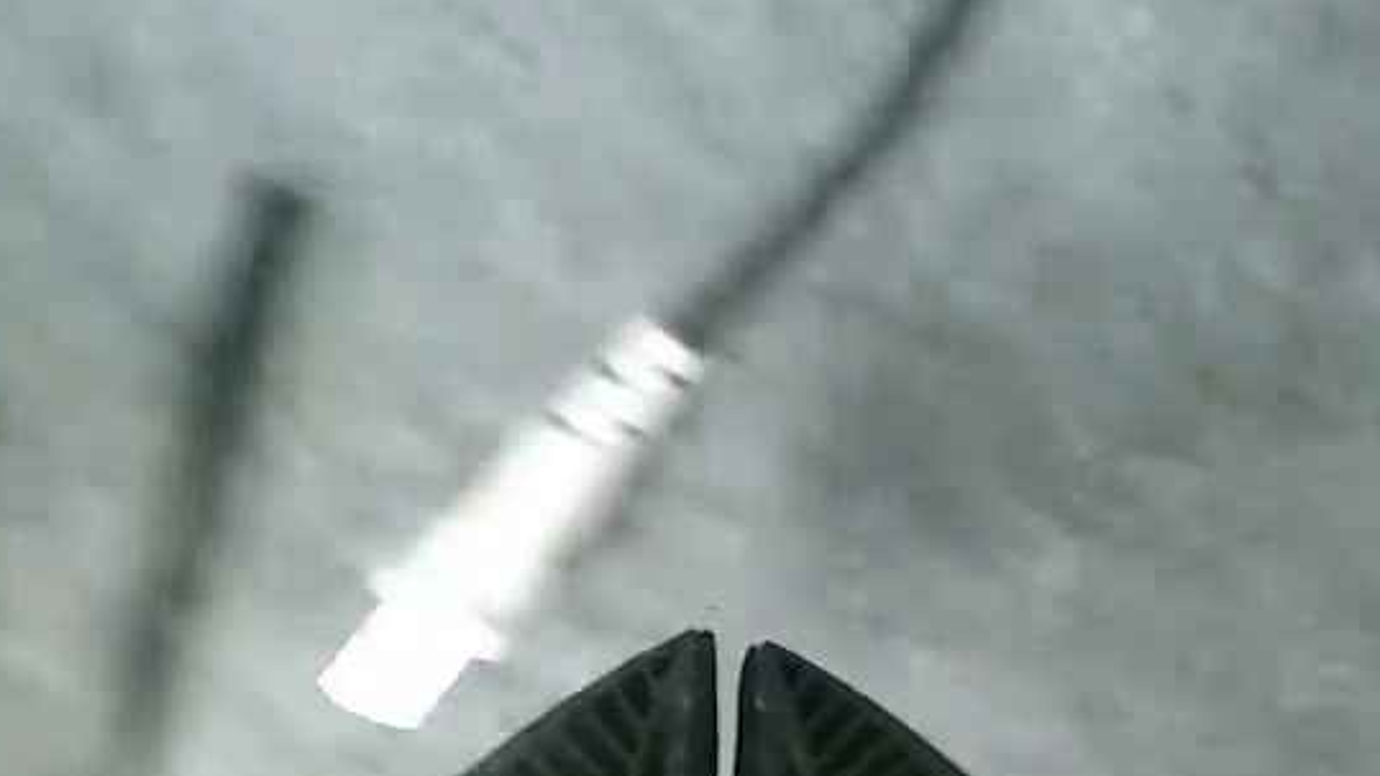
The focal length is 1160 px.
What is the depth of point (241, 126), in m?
0.129
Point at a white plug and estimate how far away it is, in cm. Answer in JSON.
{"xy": [561, 472], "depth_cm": 14.2}
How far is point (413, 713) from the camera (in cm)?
15.2
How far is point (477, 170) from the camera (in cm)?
13.1
